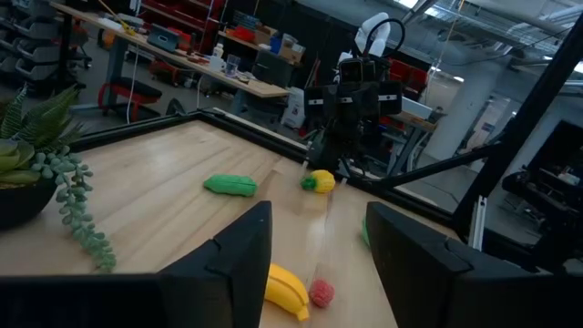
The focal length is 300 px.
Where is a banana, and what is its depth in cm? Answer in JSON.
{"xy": [284, 287], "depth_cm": 30.6}
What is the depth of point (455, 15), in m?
4.151
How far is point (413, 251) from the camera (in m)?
0.074
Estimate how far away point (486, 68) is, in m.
4.549
